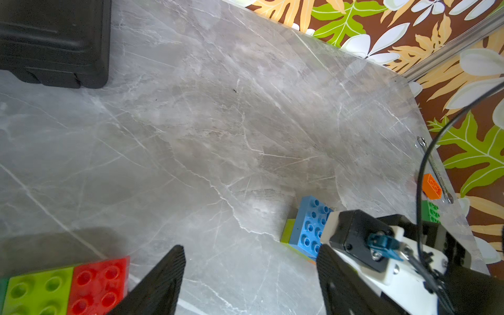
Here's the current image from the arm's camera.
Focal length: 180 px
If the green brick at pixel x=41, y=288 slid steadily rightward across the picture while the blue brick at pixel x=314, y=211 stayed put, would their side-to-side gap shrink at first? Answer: yes
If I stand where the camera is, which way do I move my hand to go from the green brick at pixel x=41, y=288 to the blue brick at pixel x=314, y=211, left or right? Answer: right
